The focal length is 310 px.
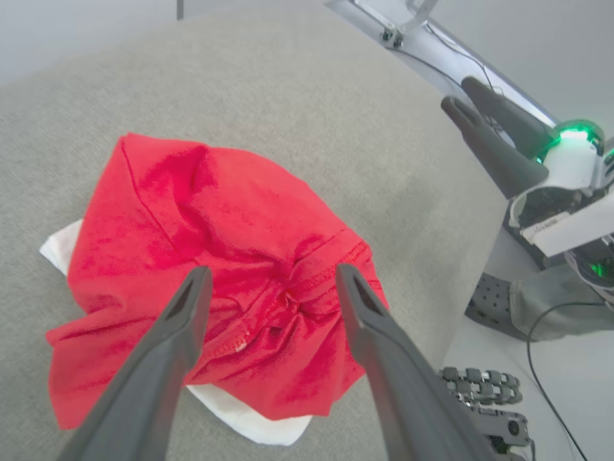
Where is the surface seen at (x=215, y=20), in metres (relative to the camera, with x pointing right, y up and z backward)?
(-0.125, 0.290, -0.410)

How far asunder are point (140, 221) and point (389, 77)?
446 millimetres

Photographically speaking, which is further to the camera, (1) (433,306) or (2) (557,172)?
(1) (433,306)

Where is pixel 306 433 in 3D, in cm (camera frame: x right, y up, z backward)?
(0.0, -15.0, -23.5)

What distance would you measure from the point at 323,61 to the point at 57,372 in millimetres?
456

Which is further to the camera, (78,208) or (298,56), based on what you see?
(298,56)

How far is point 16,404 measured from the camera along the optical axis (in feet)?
0.554

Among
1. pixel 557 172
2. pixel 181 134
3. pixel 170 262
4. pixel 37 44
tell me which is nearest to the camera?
pixel 170 262

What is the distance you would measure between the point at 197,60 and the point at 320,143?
177 millimetres

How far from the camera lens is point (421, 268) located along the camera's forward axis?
342 millimetres

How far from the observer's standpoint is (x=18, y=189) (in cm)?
21.9

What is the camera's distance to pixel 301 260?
17.2cm

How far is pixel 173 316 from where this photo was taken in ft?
0.263

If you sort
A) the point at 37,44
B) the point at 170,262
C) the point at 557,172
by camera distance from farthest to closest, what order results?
the point at 37,44 → the point at 557,172 → the point at 170,262

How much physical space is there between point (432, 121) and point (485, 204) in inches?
5.42

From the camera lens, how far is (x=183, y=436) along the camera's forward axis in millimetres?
200

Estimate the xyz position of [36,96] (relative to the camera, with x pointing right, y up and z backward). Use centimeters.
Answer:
(-25.5, 12.7, -26.6)

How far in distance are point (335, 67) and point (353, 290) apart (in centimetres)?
43.3

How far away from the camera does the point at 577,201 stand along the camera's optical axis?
213 mm

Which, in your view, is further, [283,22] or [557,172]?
[283,22]

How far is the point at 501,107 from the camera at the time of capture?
255 mm

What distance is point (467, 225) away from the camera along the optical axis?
0.394m

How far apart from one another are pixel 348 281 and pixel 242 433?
0.181 m
